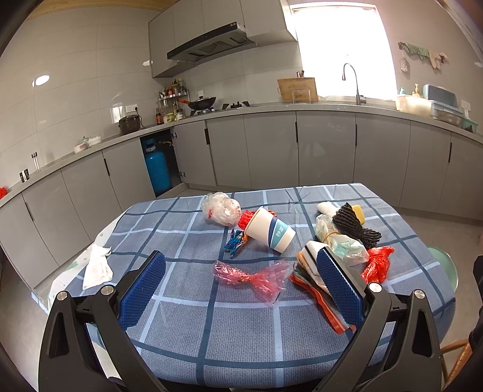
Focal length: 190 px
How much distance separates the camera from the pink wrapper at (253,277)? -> 29.7cm
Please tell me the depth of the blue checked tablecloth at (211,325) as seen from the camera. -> 23.6cm
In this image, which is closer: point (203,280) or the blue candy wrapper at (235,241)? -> point (203,280)
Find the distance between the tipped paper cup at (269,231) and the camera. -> 34.6cm
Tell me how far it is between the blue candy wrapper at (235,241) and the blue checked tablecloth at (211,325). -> 18.7cm
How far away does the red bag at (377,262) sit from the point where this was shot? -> 23.2cm
